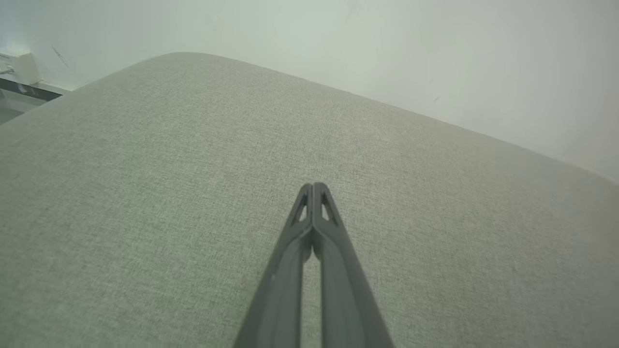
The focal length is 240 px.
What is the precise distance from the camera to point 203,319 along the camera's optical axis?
5.37 inches

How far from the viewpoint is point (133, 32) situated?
567 mm

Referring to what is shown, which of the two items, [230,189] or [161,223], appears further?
[230,189]

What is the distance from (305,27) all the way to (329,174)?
46.8 cm

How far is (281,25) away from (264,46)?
0.062 metres

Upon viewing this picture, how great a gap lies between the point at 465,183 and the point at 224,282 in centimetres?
27.6

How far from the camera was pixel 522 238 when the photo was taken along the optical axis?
0.231 m

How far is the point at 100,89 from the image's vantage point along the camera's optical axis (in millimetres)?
270

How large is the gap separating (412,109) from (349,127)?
409 mm

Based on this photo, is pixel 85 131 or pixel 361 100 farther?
pixel 361 100

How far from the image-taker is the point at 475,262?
0.656ft

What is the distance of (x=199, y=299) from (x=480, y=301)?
0.207 m

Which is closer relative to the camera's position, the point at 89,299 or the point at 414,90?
the point at 89,299

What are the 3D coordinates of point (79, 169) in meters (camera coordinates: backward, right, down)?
(-0.180, -0.188, -0.012)

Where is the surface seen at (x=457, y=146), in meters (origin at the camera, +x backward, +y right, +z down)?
(-0.349, 0.222, -0.057)

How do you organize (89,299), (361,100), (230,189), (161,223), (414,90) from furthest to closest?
(414,90)
(361,100)
(230,189)
(161,223)
(89,299)

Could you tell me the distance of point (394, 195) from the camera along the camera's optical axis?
0.231m

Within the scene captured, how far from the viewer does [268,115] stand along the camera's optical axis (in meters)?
0.284

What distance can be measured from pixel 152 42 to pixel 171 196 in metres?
0.624

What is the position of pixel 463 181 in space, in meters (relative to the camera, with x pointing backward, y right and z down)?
(-0.274, 0.181, -0.003)

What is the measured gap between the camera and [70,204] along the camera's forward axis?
0.160 m

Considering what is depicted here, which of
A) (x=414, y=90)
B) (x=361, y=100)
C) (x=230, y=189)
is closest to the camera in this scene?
(x=230, y=189)

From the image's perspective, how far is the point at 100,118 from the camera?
22.6 centimetres
